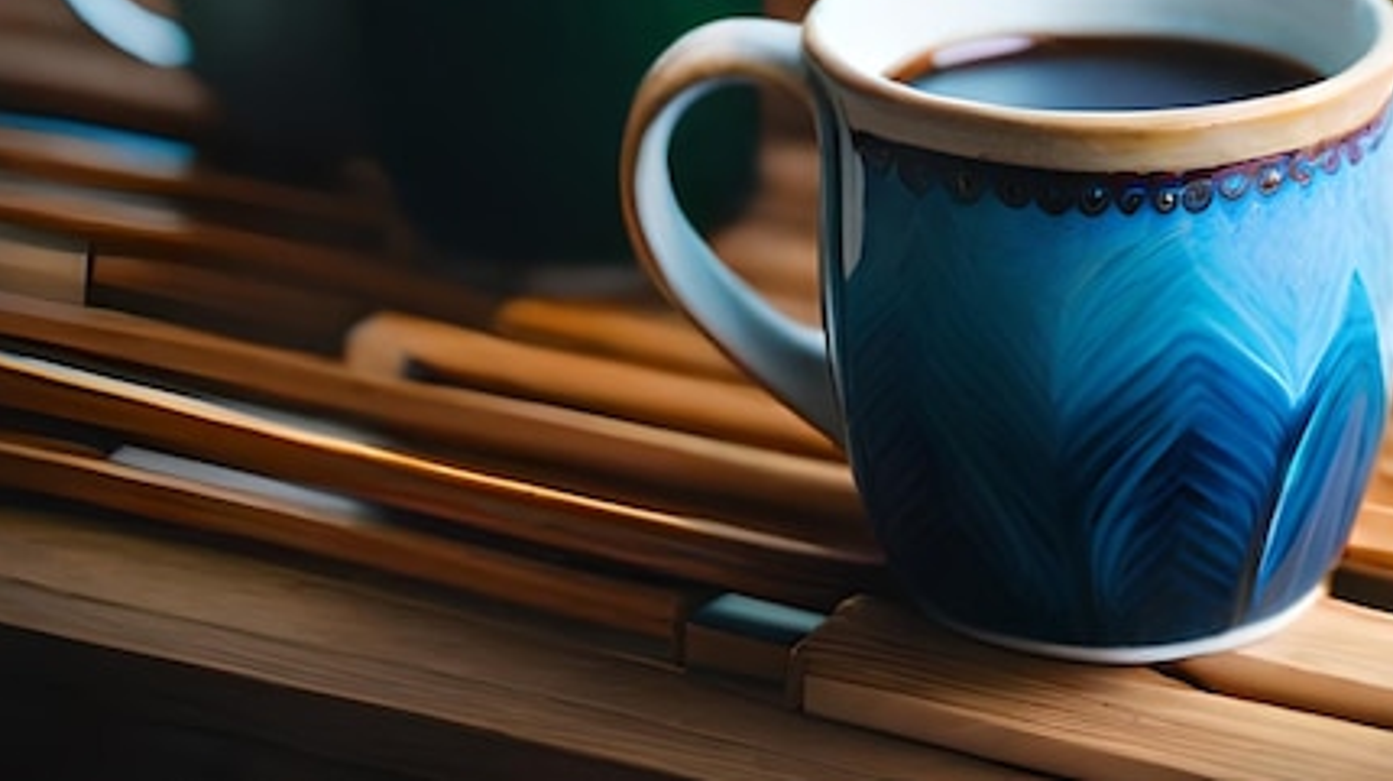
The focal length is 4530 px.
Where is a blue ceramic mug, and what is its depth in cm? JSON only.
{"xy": [1080, 273], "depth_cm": 68.3}
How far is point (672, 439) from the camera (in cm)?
78.5
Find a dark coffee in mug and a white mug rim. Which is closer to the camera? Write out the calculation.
Dark coffee in mug: pixel (1103, 72), depth ≈ 74.8 cm
White mug rim: pixel (1109, 134), depth ≈ 67.6 cm
Comparison: 67.6 < 74.8
Closer: white mug rim
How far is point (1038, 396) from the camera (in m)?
0.69
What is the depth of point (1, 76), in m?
0.94
